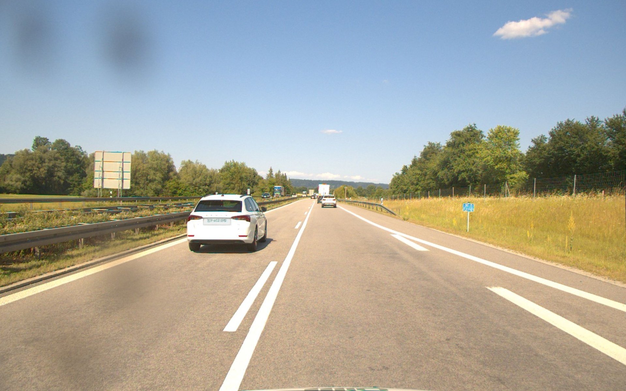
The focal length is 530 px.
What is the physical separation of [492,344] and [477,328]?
25.2 inches

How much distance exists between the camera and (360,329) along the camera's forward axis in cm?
600

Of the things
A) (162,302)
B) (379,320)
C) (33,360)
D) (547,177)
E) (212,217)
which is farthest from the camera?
(547,177)

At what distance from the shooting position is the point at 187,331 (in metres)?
5.86

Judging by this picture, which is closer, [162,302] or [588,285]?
[162,302]

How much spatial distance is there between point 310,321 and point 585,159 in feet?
215

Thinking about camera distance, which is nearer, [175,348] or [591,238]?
[175,348]

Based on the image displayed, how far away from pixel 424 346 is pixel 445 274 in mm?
5075

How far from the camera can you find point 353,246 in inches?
615

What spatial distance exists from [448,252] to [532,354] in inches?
361

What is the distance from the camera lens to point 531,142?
72.6 metres

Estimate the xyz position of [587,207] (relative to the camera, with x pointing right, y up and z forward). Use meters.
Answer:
(11.53, -0.62, 22.59)

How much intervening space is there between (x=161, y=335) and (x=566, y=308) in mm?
5357

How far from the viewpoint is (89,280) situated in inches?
366

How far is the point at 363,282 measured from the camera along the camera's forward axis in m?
9.13

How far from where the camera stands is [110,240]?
14.6 m

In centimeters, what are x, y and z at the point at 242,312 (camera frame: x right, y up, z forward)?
(-98, -149, 683)

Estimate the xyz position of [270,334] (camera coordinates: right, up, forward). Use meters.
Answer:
(-0.53, -1.50, 5.80)

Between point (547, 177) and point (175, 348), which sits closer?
point (175, 348)

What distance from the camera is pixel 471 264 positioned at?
38.8ft

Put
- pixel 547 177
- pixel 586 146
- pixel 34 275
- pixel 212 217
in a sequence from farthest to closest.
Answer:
pixel 547 177
pixel 586 146
pixel 212 217
pixel 34 275

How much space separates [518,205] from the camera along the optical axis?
30651 mm

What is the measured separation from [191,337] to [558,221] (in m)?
20.5
